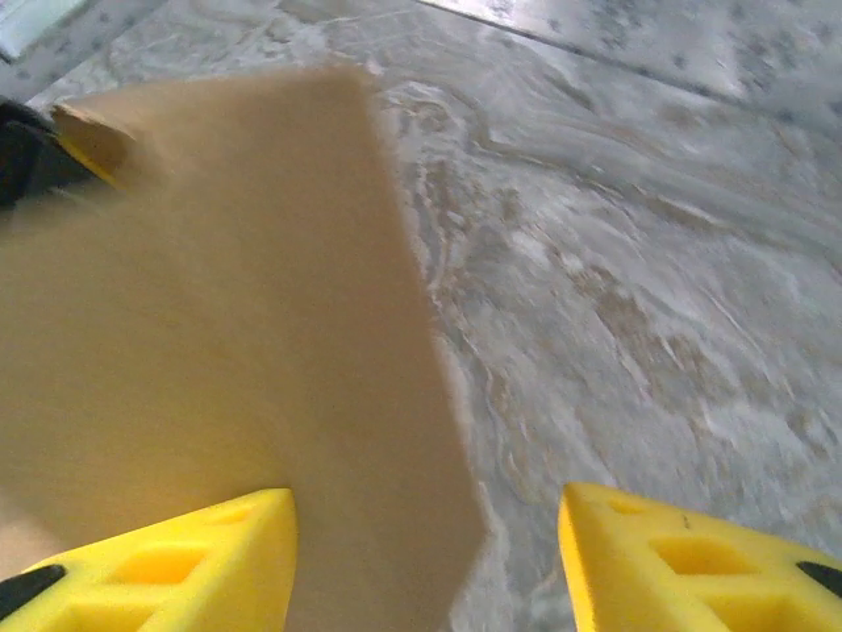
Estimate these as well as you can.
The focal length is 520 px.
(1) Give the horizontal offset in the image from the fingertips to the cardboard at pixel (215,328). Report lengths in inches. Tell me briefly.
Solution: 1.3 in left, roughly.
(2) in my own camera frame should I move up or down so I'm pointing straight at the cardboard
Tell me briefly.
Solution: Up, in its own frame.
